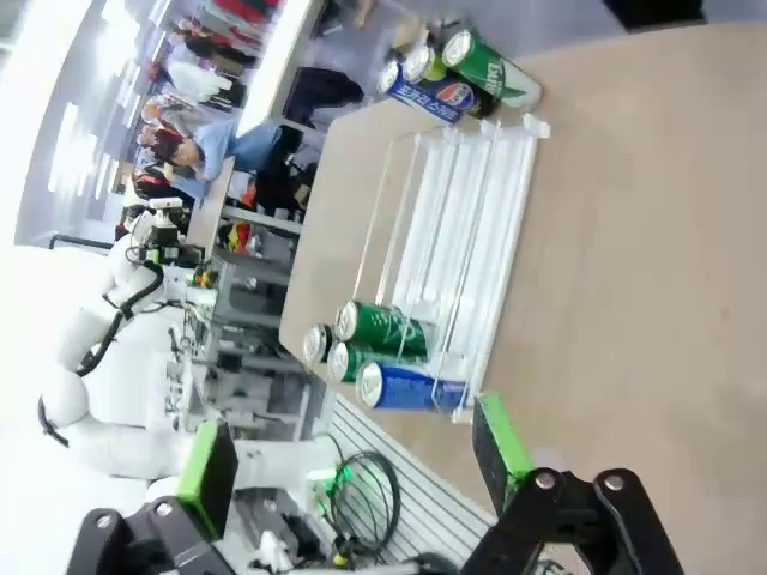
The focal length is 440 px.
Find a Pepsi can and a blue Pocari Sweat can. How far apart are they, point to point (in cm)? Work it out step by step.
Pepsi can: at (424, 68), depth: about 50.4 cm
Blue Pocari Sweat can: at (385, 386), depth: about 45.6 cm
Offset in the image plane: about 39.1 cm
Depth offset = 50.4 - 45.6 = 4.8 cm
Straight-line distance = sqrt(offset in the image plane^2 + depth offset^2) = sqrt(39.1^2 + 4.8^2) = 39.4 cm
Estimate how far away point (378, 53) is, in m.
2.716
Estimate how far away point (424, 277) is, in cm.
63.7
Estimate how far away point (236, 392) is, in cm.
336.0
